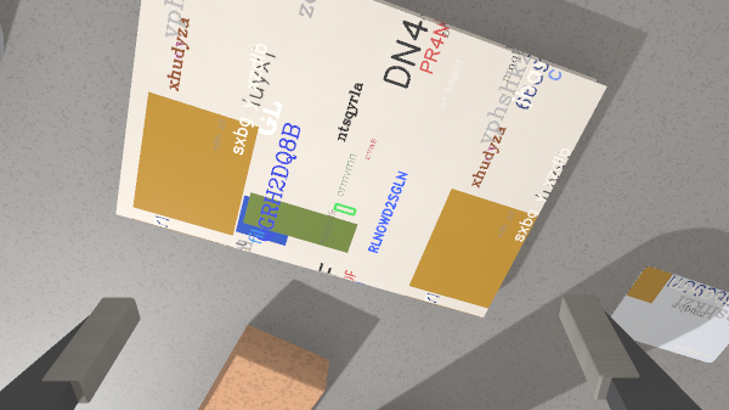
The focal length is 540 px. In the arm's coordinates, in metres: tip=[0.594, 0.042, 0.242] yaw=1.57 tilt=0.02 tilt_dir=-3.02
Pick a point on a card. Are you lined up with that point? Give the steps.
Card: at (682, 314)
Where the gripper would land: (368, 121)
Offset right in the picture ≈ 0.199 m
Offset up in the picture ≈ -0.136 m
Picture right, in the arm's axes = (cos(yaw), sin(yaw)) = (cos(1.57), sin(1.57)) = (0.001, 1.000)
Picture up, in the arm's axes = (-sin(yaw), cos(yaw)) = (-1.000, 0.001)
Move = offset right · picture right + offset up · picture up = 0.199 · (0.001, 1.000) + (-0.136) · (-1.000, 0.001) = (0.136, 0.199) m
Goal = tip + move = (0.594, 0.042) + (0.136, 0.199) = (0.730, 0.241) m
Length of the move = √(0.136² + 0.199²) = 0.241 m
Lined up (within 0.02 m)? 0.241 ≥ 0.02, so no
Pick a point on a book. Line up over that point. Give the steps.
Book: at (348, 140)
Where the gripper would land: (368, 121)
Offset right in the picture ≈ -0.011 m
Offset up in the picture ≈ -0.010 m
Picture right, in the arm's axes = (cos(yaw), sin(yaw)) = (cos(1.57), sin(1.57)) = (0.001, 1.000)
Picture up, in the arm's axes = (-sin(yaw), cos(yaw)) = (-1.000, 0.001)
Move = offset right · picture right + offset up · picture up = -0.011 · (0.001, 1.000) + (-0.010) · (-1.000, 0.001) = (0.010, -0.011) m
Goal = tip + move = (0.594, 0.042) + (0.010, -0.011) = (0.604, 0.031) m
Length of the move = √(0.010² + (-0.011)²) = 0.015 m
Lined up before the move (within 0.02 m)? 0.015 < 0.02, so yes
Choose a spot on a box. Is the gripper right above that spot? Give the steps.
Box: at (261, 388)
Where the gripper would land: (368, 121)
Offset right in the picture ≈ -0.071 m
Offset up in the picture ≈ -0.169 m
Picture right, in the arm's axes = (cos(yaw), sin(yaw)) = (cos(1.57), sin(1.57)) = (0.001, 1.000)
Picture up, in the arm's axes = (-sin(yaw), cos(yaw)) = (-1.000, 0.001)
Move = offset right · picture right + offset up · picture up = -0.071 · (0.001, 1.000) + (-0.169) · (-1.000, 0.001) = (0.169, -0.071) m
Goal = tip + move = (0.594, 0.042) + (0.169, -0.071) = (0.763, -0.029) m
Length of the move = √(0.169² + (-0.071)²) = 0.183 m
Lined up (within 0.02 m)? 0.183 ≥ 0.02, so no
